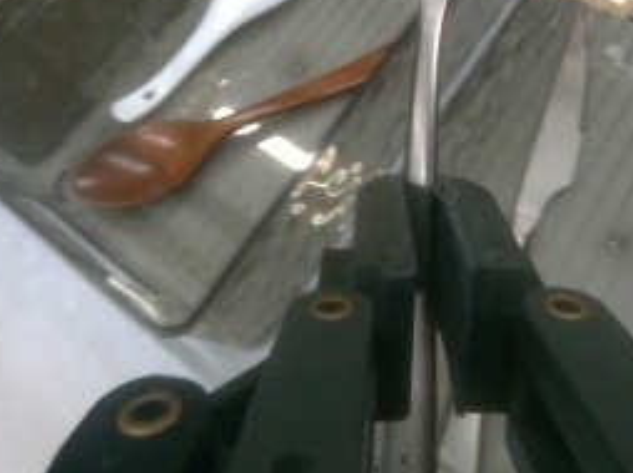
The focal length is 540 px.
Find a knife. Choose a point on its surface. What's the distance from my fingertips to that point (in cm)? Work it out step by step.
Where the fingertips would meet: at (413, 213), depth ≈ 11.2 cm
Knife: at (559, 135), depth ≈ 25.4 cm
Forward = object depth - fingertip depth = 25.4 - 11.2 = 14.2 cm
Right of the fingertips ≈ 8.0 cm
Down from the fingertips ≈ -2.8 cm
Total distance = √(forward² + right² + down²) = √(14.2² + 8.0² + (-2.8)²) = 16.5 cm
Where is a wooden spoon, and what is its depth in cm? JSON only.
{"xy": [135, 170], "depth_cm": 25.9}
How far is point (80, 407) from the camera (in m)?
0.245
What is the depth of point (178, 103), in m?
0.294
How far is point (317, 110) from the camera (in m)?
0.281
